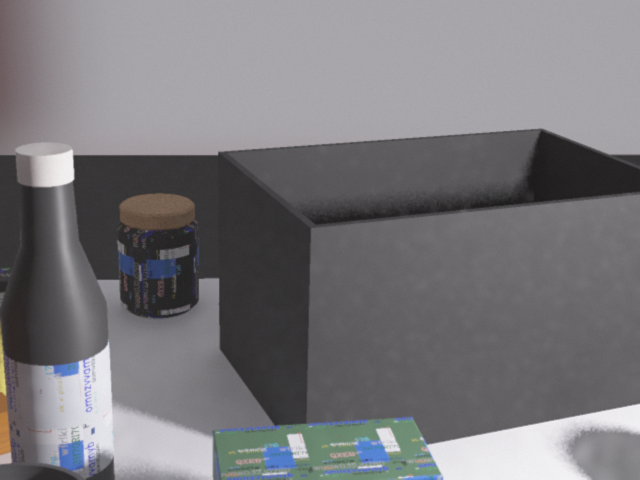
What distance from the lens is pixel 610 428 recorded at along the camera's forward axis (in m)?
0.76

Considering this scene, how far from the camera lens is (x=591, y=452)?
0.73 metres

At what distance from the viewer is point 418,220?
0.67 meters

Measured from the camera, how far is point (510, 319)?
72.3 cm

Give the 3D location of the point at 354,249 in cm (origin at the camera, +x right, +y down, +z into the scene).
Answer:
(2.2, 0.6, 65.8)

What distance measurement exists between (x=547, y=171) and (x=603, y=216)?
0.636 feet

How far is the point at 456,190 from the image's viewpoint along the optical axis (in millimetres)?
905

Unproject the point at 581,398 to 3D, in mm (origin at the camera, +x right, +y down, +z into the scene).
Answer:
(194, 118, 771)

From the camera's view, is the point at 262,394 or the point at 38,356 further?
the point at 262,394

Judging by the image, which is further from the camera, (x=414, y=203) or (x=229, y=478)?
(x=414, y=203)

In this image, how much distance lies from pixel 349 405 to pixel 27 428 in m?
0.21

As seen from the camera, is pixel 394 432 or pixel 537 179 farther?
pixel 537 179

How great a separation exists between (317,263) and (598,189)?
30.8 centimetres

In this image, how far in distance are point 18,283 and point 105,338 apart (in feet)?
0.20

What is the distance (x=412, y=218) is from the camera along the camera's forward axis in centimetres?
66.7

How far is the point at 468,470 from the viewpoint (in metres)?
0.70

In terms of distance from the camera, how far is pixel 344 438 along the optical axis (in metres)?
0.57

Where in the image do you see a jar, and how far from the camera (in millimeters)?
[158,255], 902 millimeters
